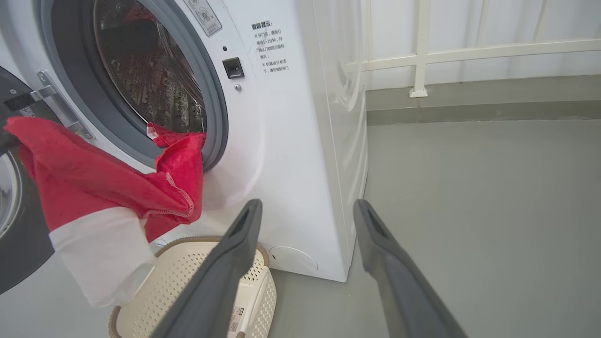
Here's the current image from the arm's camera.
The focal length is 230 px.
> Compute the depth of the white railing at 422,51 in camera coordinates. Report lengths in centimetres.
81.3 centimetres
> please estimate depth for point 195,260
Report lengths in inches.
20.4 inches
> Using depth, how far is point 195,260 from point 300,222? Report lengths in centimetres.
30.9 centimetres
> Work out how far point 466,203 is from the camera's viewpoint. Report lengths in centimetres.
53.9 centimetres
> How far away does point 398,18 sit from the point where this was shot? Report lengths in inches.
31.7 inches
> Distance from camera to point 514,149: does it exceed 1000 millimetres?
no
